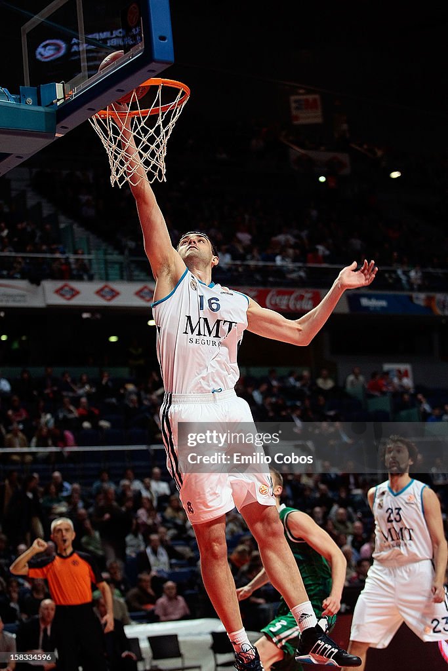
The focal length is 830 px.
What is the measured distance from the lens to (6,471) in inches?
504

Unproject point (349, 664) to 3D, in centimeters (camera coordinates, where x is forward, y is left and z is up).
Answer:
(428, -65, -169)

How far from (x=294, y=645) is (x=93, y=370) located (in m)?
13.2

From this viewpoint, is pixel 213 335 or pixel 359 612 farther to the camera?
pixel 359 612

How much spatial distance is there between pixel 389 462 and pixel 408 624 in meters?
1.33

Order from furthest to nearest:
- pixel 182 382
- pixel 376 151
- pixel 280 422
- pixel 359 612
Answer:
pixel 376 151
pixel 280 422
pixel 359 612
pixel 182 382

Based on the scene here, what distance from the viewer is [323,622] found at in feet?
16.9

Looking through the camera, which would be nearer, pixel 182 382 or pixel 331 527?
pixel 182 382

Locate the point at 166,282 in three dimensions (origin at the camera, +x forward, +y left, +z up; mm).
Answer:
(4938, 338, 313)

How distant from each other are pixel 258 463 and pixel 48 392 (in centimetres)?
1156

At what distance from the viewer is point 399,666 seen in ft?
25.4

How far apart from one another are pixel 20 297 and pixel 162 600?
8.22 metres

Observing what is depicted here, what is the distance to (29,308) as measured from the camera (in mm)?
17234

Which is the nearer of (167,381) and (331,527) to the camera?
(167,381)

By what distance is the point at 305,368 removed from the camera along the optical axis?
21797 mm

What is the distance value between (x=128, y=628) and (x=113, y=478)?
3972mm

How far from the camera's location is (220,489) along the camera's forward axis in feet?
15.3

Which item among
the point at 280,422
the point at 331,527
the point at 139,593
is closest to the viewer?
the point at 139,593

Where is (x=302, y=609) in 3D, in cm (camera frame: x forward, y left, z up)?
(459, -43, -151)

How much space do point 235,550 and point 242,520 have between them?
1.62 m

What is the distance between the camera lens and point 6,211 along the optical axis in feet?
59.7

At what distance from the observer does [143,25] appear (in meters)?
4.34

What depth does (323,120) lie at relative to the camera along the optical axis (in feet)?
76.2
